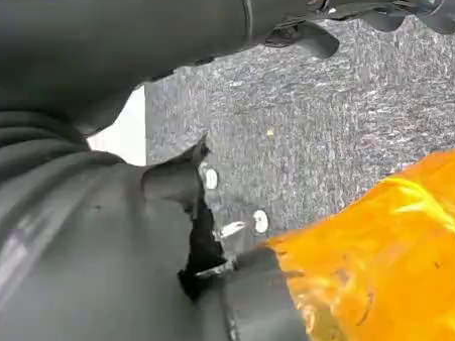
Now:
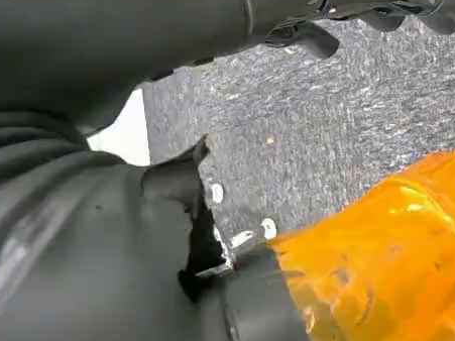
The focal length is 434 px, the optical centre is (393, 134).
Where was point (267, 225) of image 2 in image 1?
[259, 217]
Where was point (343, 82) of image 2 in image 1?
[350, 82]
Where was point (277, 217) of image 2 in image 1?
[270, 210]
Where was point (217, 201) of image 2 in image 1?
[210, 187]
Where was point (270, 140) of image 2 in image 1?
[270, 132]
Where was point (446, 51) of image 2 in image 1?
out of view
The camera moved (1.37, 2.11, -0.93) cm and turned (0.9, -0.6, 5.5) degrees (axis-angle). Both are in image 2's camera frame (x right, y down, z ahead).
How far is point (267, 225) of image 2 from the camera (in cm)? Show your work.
In image 1: (259, 217)
Lens distortion: small
Without the rotation = (259, 217) rotated by (-0.9, 0.6, -5.5) degrees = (272, 236)
Disparity in y = 236 − 225 = 11 px
Pixels from centre = 236 − 134 = 102 px
Depth = (focal length × move down − pixels from centre × move ahead) / disparity = (434 × 2.11 − 102 × (-0.93)) / 11 = (915.74 − (-94.86)) / 11 = 1010.6 / 11 = 91.9 cm
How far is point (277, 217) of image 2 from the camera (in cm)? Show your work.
In image 1: (270, 210)
Lens distortion: small
Without the rotation = (270, 210) rotated by (-0.9, 0.6, -5.5) degrees = (283, 228)
Disparity in y = 228 − 217 = 11 px
Pixels from centre = 228 − 134 = 94 px
Depth = (focal length × move down − pixels from centre × move ahead) / disparity = (434 × 2.11 − 94 × (-0.93)) / 11 = (915.74 − (-87.42)) / 11 = 1003.16 / 11 = 91.2 cm
